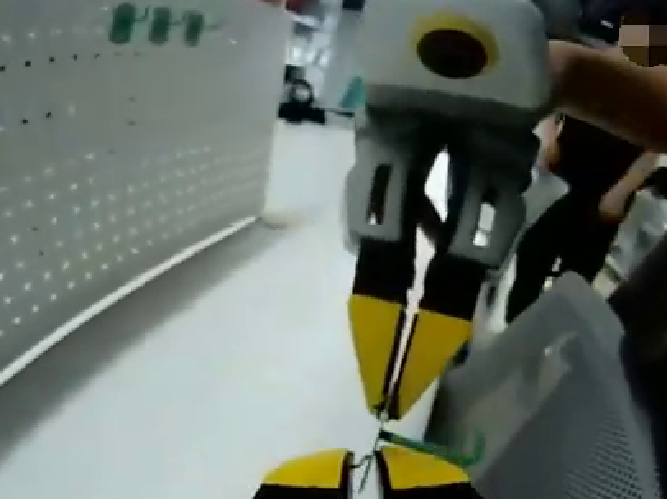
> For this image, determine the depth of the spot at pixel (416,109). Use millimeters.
Around 134 mm.
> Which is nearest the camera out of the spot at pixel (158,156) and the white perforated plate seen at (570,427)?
The white perforated plate seen at (570,427).
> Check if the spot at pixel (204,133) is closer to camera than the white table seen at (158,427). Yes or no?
No.
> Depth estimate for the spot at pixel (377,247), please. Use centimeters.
Around 13.4 cm.
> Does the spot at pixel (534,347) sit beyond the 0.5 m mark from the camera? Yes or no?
No.
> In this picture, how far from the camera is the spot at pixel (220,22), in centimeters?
Around 36.6 cm.
